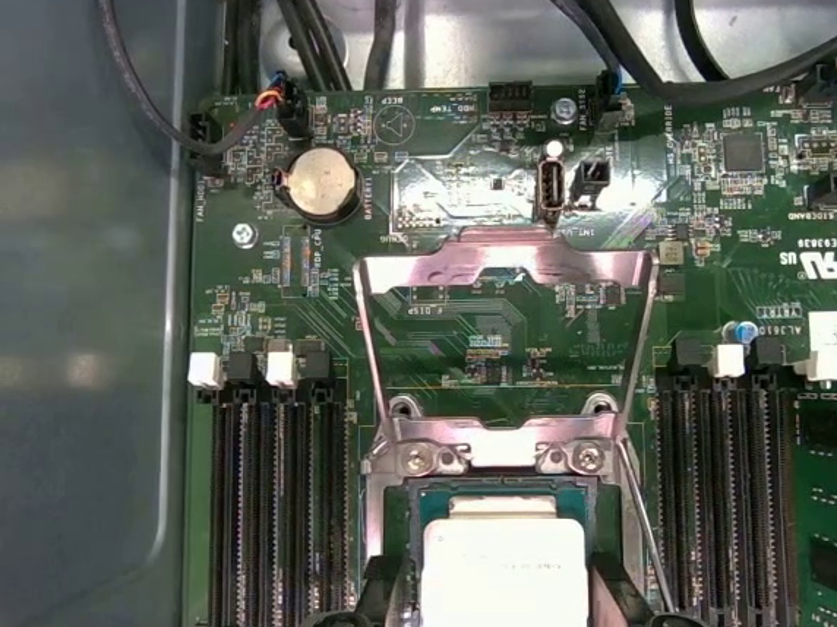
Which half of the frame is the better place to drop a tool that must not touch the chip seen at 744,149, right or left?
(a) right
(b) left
(b) left
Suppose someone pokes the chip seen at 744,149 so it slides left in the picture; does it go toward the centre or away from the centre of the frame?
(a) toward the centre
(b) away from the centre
(a) toward the centre
